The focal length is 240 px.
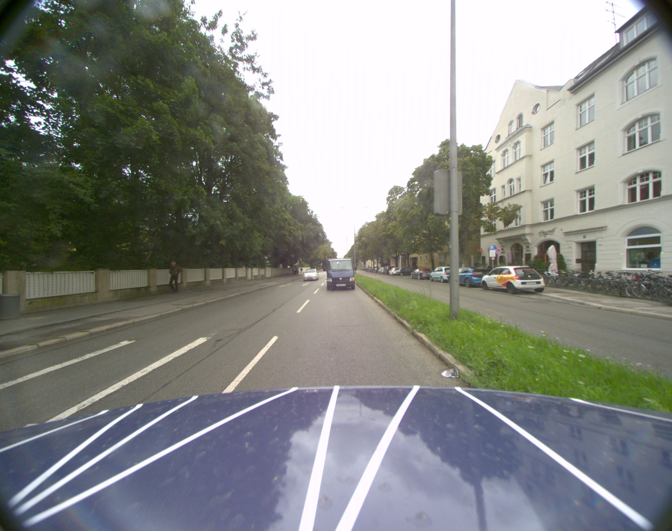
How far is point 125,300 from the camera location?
37.7ft

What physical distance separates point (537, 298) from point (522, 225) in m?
16.1

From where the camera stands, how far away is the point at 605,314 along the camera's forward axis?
822cm

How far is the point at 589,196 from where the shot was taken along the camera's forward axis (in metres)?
20.1

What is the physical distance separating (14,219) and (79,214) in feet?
5.88

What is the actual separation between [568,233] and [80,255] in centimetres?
3176

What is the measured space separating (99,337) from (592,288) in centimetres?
2019

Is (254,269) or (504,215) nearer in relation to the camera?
(504,215)

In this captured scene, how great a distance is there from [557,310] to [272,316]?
10.7 m

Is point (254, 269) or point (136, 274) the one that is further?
point (254, 269)

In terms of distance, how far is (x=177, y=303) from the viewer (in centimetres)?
1166

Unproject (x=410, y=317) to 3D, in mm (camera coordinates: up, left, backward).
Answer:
(-1326, -1971, -6350)

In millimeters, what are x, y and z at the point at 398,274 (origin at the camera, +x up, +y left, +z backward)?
(-1038, -10497, -40688)

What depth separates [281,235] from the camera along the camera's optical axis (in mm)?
33712

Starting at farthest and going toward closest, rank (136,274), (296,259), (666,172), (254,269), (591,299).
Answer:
(296,259) > (254,269) > (666,172) > (136,274) > (591,299)

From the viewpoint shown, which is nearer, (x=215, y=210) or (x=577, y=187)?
(x=215, y=210)

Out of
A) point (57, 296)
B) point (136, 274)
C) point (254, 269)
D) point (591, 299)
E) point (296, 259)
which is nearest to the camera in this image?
point (57, 296)

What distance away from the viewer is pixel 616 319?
23.9ft

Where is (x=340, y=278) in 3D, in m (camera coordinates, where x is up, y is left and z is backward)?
(-0.69, -0.17, -15.69)

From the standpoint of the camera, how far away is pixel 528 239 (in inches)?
940

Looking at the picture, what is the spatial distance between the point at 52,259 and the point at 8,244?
1.56m

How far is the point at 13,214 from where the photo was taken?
23.4ft

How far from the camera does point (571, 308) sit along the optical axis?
31.3 feet
